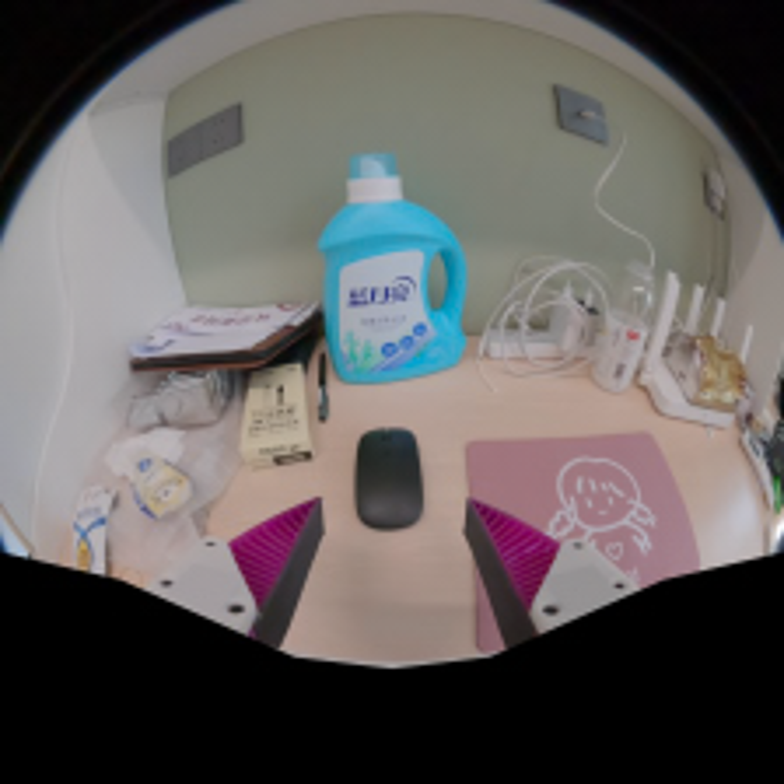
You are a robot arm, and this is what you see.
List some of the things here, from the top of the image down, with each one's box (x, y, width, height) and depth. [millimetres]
blue detergent bottle: [318, 154, 148, 231], 341 mm
clear plastic bottle: [592, 262, 62, 130], 292 mm
brown clipboard: [130, 312, 192, 59], 312 mm
white power strip: [486, 329, 106, 31], 409 mm
beige box: [242, 364, 73, 105], 298 mm
black computer mouse: [357, 427, 67, 101], 242 mm
pink mouse pad: [466, 434, 234, 217], 228 mm

